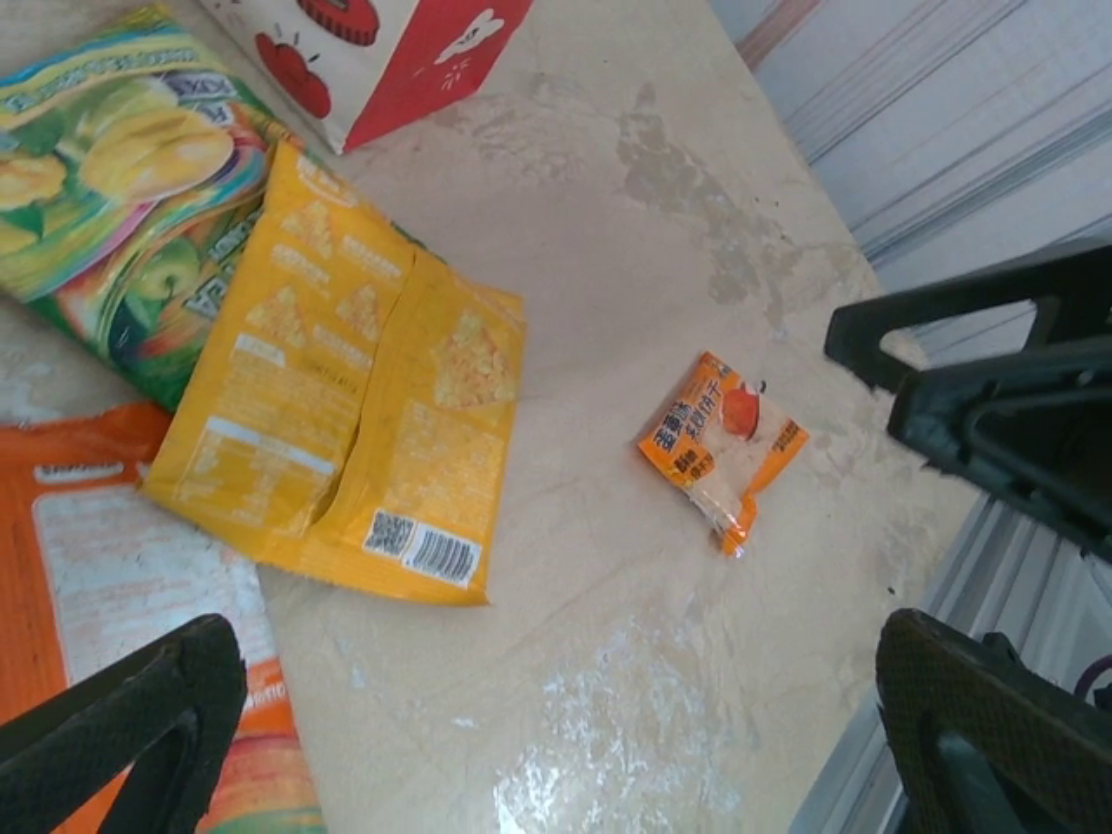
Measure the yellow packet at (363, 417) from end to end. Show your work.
Actual span ≈ 12.7 cm
Opposite edges: (302, 573), (428, 256)
Apparent span = √((428 − 302)² + (573 − 256)²) = 341 px
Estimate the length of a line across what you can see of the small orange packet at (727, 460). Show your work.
Actual span ≈ 7.0 cm
Opposite edges: (663, 413), (764, 487)
Apparent span = √((764 − 663)² + (487 − 413)²) = 125 px
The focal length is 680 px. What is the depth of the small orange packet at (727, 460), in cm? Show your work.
Depth = focal length × actual span / apparent span = 680 × 7.0 / 125 = 38.1 cm
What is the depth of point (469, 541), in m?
0.266
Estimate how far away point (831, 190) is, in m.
0.632
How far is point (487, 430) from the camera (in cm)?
28.4
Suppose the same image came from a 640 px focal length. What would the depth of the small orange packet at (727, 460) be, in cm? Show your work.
Depth = focal length × actual span / apparent span = 640 × 7.0 / 125 = 35.8 cm
